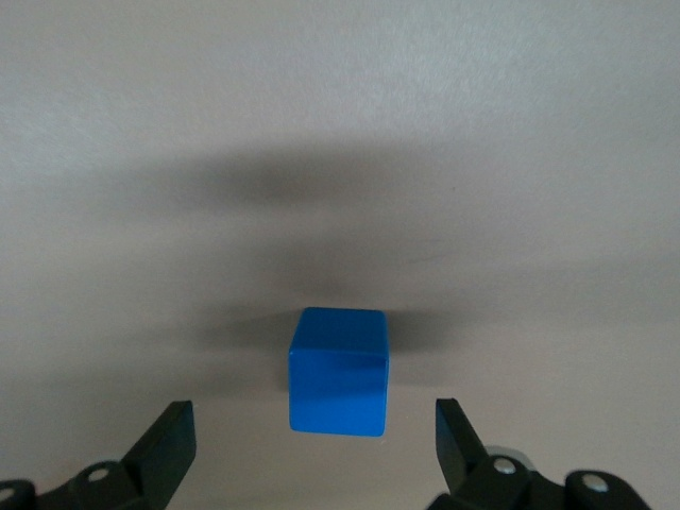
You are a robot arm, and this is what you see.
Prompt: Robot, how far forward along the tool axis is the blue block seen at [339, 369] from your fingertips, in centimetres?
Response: 4.3

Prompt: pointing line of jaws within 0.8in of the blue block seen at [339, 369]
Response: yes

